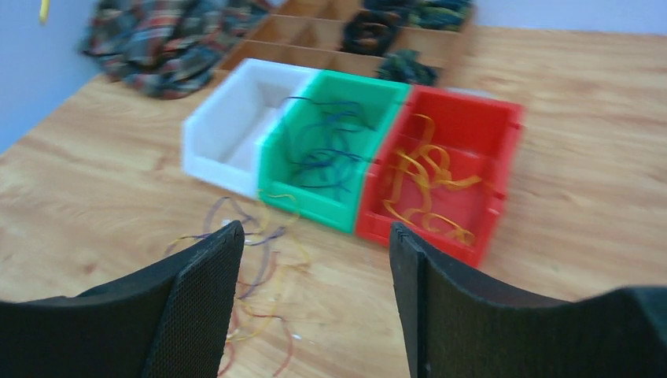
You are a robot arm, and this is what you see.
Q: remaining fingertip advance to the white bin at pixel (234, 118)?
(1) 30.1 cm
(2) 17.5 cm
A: (1) 30.1 cm
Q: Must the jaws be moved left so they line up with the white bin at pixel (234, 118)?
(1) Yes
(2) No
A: (1) Yes
